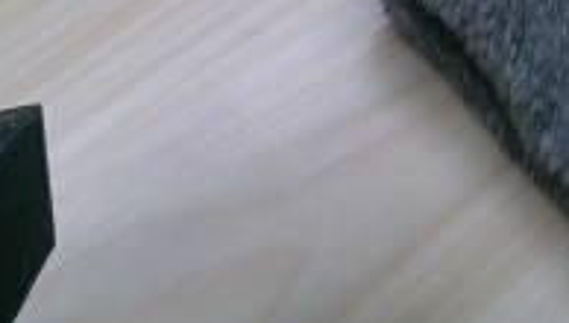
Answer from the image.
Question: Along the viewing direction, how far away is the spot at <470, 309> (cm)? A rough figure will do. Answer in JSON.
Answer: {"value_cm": 14}

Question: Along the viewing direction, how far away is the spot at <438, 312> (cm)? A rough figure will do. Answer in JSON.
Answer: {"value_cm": 14}

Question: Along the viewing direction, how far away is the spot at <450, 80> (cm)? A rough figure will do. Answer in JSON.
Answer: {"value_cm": 16}

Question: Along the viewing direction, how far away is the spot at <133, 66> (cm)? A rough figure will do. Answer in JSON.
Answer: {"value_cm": 17}

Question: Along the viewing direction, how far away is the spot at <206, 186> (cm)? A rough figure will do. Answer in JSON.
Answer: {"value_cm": 16}

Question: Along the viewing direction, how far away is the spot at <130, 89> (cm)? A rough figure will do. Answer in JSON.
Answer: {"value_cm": 17}

